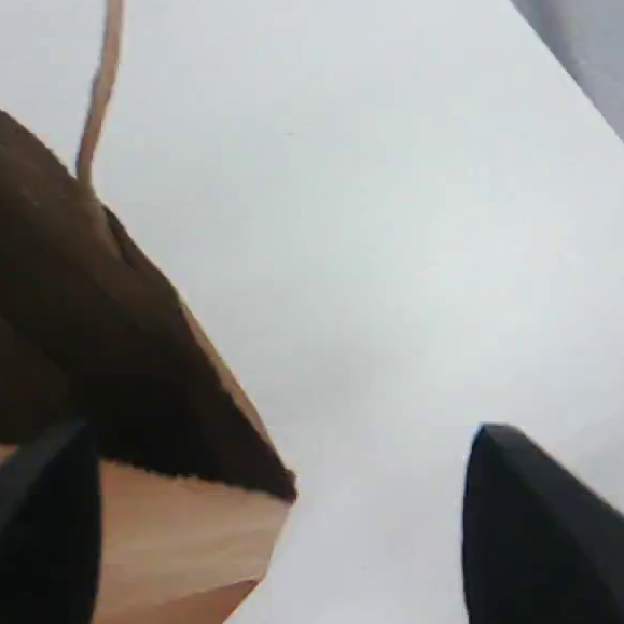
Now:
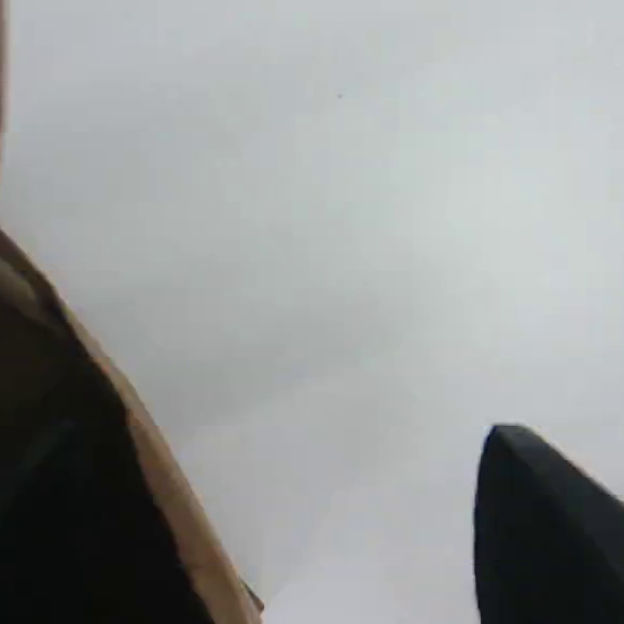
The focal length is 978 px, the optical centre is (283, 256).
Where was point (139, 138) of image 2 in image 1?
[122, 177]
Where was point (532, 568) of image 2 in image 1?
on the gripper
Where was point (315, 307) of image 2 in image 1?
[289, 310]
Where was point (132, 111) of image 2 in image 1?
[114, 154]
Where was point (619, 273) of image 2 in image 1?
[549, 261]
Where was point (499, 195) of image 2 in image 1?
[440, 203]
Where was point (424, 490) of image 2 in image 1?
[398, 460]
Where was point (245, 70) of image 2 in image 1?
[210, 112]
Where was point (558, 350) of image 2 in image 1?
[504, 331]
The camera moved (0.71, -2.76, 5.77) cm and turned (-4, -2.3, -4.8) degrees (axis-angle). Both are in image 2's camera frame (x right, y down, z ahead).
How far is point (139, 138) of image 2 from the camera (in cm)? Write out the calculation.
In image 1: (122, 177)
Lens distortion: small
Corrected for the turn = (122, 177) rotated by (4, 2.3, 4.8) degrees = (171, 97)
Parallax in y = 97 - 138 = -41 px
Pixels from centre = 97 - 256 = -159 px
Depth = (focal length * move down - pixels from centre * move ahead) / parallax = (978 * (-2.76) - (-159) * 5.77) / (-41) = (-2699.28 - (-917.43)) / (-41) = -1781.85 / (-41) = 43.5 cm
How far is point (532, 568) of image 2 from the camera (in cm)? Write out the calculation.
In image 1: it moves with the camera, so can't triangulate
Estimated depth ~ 9.9 cm
